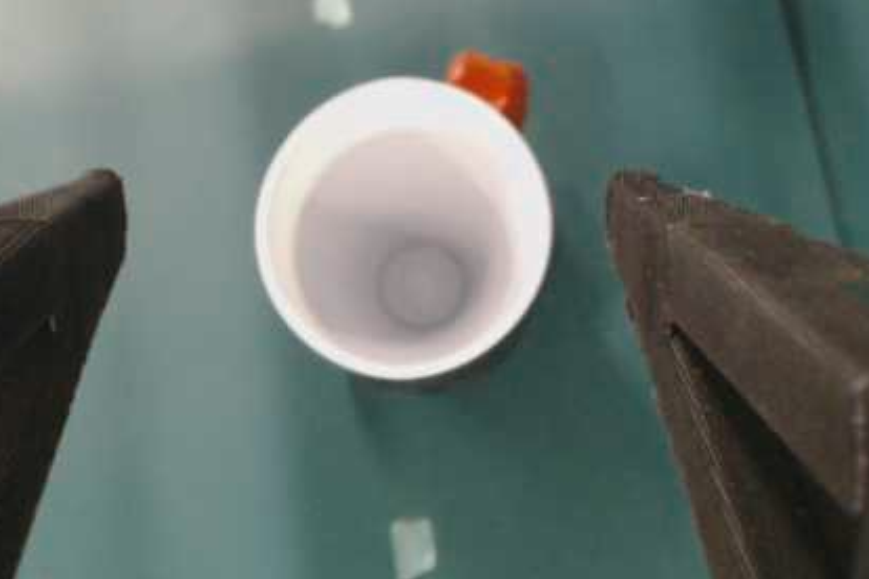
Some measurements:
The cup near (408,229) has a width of 8 centimetres.
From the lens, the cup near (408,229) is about 41 centimetres away.
